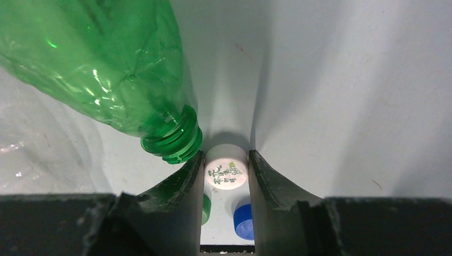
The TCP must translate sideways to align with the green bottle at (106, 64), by 3.9 cm to the left.
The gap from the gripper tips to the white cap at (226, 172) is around 1.3 cm.
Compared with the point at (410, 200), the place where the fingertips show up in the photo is higher.
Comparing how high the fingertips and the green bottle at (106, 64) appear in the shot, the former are lower.
